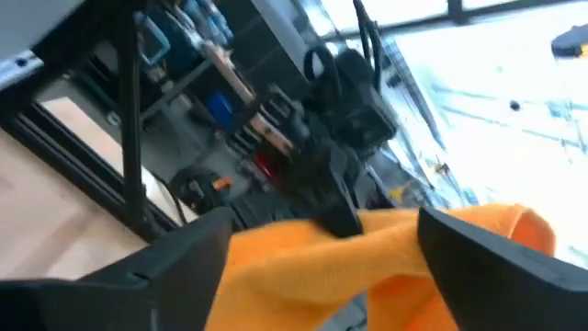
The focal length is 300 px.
In the wrist camera image, what side-to-side and up-down translation aligns the tool tip with the orange towel @ (x=386, y=248)? No need to be exact.
right 3cm / down 2cm
What is the distance between the camera and the orange towel @ (x=386, y=248)? No need to be exact.
about 12cm
